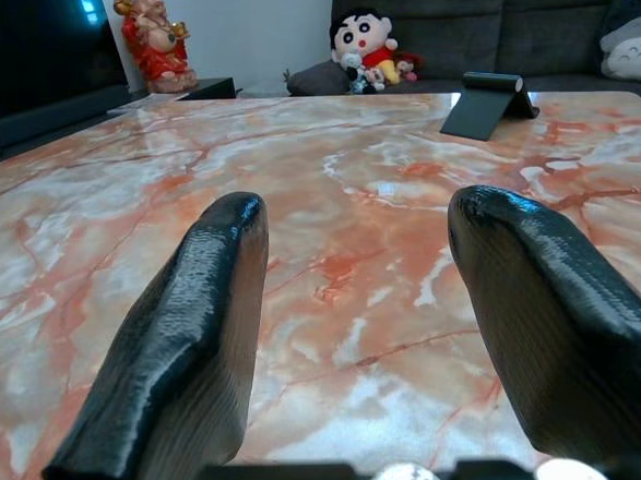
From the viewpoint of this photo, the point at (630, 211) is 13 inches away.
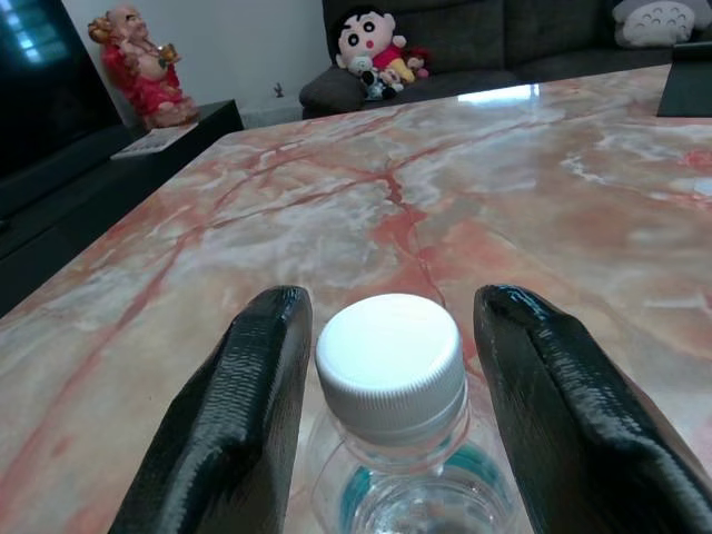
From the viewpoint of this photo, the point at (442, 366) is 3 inches away.
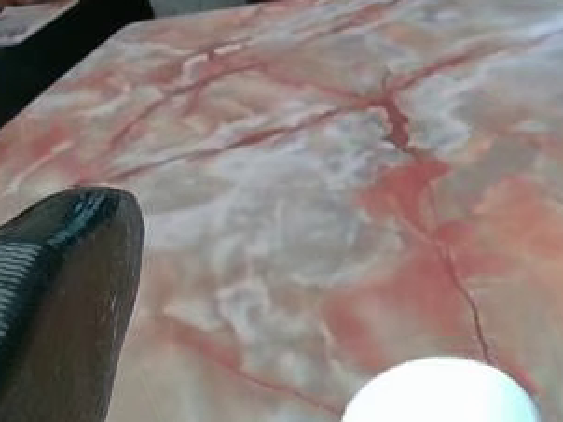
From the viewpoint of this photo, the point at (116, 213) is 4 inches away.
